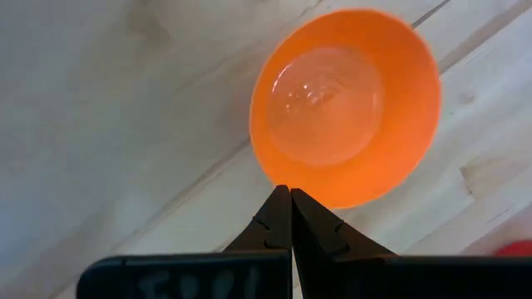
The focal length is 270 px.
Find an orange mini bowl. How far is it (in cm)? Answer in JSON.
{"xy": [344, 183], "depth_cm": 19.5}
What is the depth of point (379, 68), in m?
0.18
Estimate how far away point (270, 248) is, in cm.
6.0
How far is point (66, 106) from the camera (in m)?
0.17
